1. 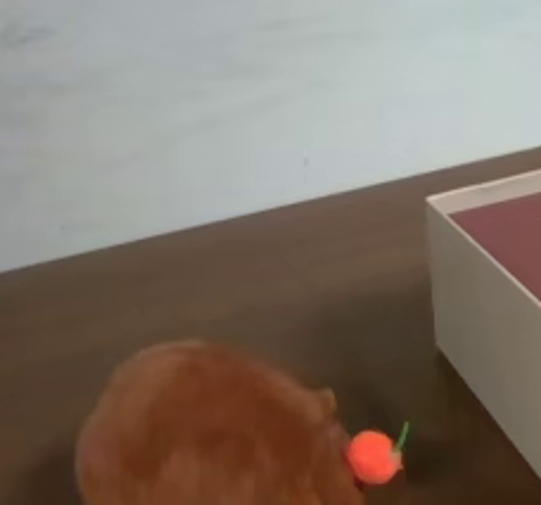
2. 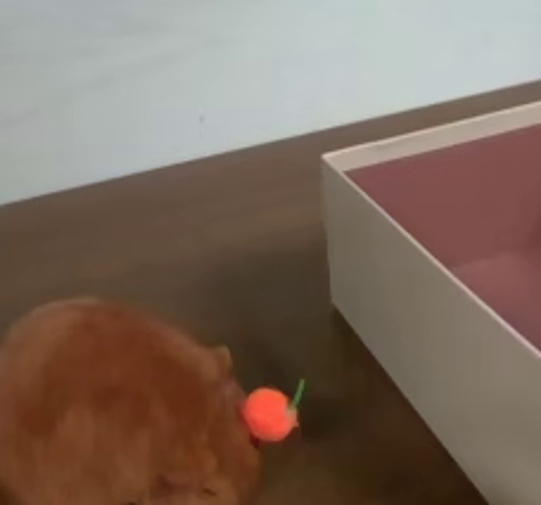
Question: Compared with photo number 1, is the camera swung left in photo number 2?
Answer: No.

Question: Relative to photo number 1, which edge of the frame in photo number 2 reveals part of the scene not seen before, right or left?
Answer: Right.

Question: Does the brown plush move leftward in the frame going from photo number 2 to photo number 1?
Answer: No.

